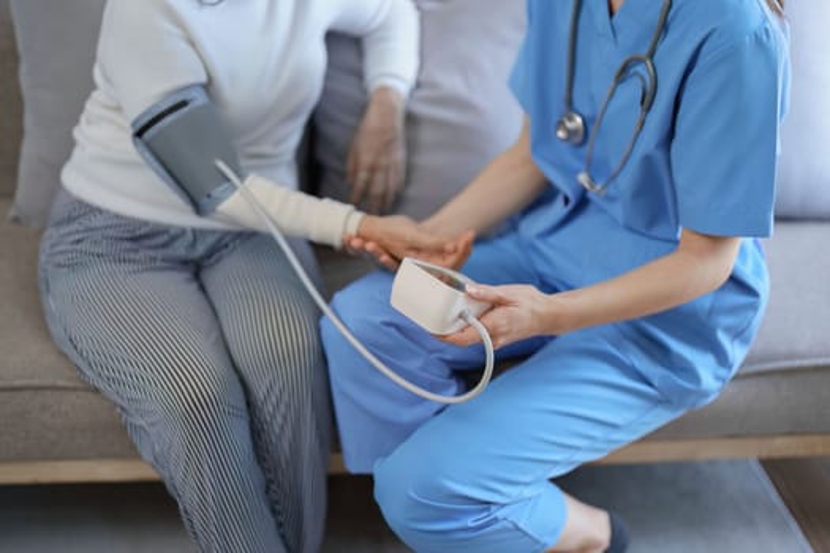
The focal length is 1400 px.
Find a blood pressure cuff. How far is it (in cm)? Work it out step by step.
Position in the image: (188, 147)
Opposite edges: (163, 100), (218, 204)
Size in the image = √((218 - 163)² + (204 - 100)²) = 118 px
Physical size ≈ 13.4 cm
Distance from the camera = focal length · physical size / size in the image = 1400 · 13.4 / 118 = 159.0 cm
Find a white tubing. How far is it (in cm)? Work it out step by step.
Position in the image: (335, 318)
Opposite edges: (215, 163), (471, 397)
Size in the image = √((471 - 215)² + (397 - 163)²) = 347 px
Physical size ≈ 39.7 cm
Distance from the camera = focal length · physical size / size in the image = 1400 · 39.7 / 347 = 160.2 cm
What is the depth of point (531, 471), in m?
1.502
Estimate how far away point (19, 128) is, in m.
1.895
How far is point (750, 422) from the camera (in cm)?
169.1
